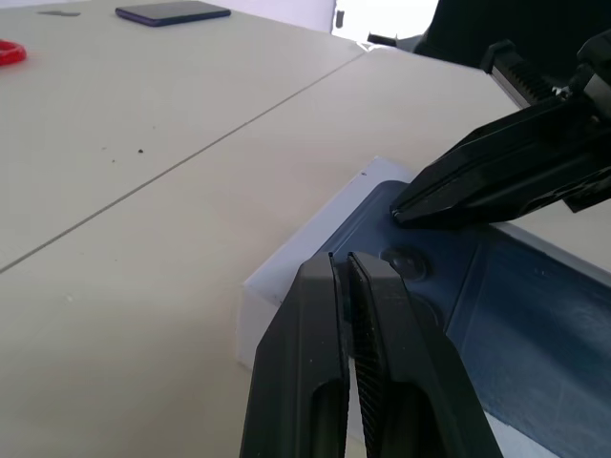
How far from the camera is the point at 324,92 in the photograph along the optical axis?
0.390m

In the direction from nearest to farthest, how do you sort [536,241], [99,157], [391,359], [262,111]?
[391,359], [536,241], [99,157], [262,111]

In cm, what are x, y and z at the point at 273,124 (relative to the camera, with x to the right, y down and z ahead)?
(-2.6, -8.8, 30.9)

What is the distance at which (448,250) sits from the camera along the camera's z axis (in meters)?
0.131

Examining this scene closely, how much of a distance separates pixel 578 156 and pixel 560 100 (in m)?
0.020

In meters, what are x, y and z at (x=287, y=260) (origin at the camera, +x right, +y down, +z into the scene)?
(-0.005, 0.009, 0.119)

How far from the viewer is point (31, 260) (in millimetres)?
169

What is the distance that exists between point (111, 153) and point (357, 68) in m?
0.349

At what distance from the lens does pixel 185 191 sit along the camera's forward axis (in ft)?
0.732

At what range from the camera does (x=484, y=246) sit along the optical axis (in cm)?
13.3

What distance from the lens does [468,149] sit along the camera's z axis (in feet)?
0.414

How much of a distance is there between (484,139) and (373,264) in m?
0.068

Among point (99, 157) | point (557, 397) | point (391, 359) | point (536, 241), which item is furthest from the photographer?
point (99, 157)

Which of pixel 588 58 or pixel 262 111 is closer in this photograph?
pixel 588 58

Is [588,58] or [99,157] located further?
[99,157]

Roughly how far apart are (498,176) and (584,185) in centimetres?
3.3

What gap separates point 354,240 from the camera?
0.413 feet

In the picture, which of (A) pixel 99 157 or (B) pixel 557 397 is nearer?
(B) pixel 557 397

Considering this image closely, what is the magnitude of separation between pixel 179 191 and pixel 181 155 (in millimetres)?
43

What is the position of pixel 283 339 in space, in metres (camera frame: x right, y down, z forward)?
(-0.004, 0.019, 0.066)

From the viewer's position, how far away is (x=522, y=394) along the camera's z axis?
0.095 m

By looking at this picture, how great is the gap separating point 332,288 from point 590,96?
0.113 m

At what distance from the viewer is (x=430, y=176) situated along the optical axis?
0.132 metres
